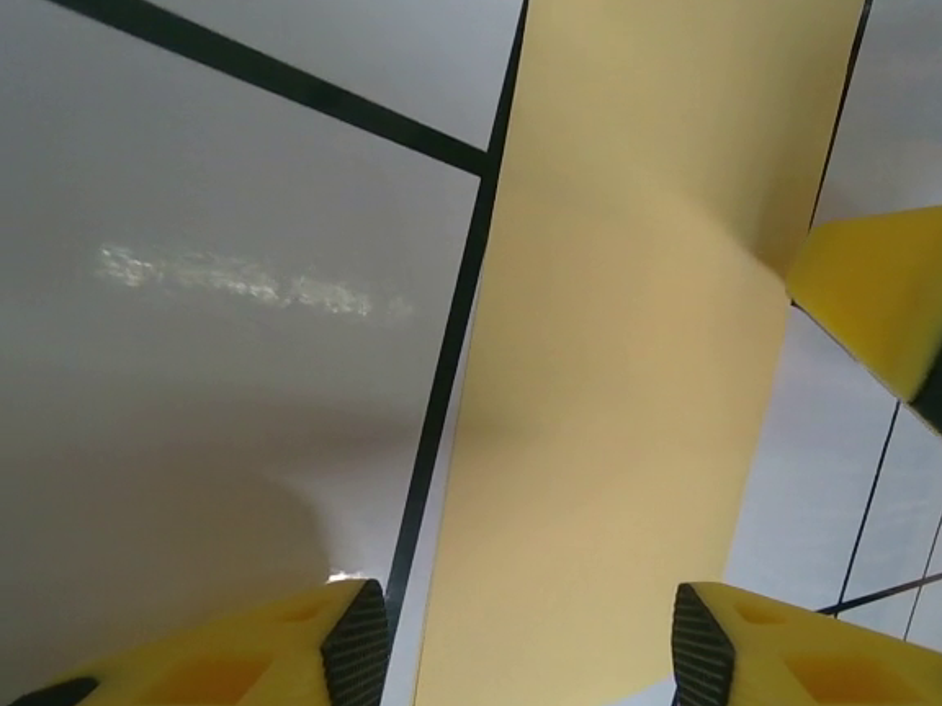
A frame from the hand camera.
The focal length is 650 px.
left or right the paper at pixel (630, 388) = Right.
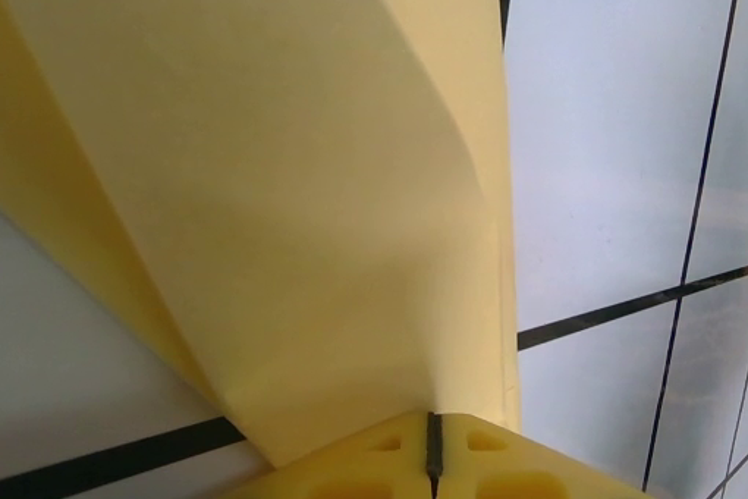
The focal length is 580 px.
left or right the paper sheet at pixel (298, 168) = Left.
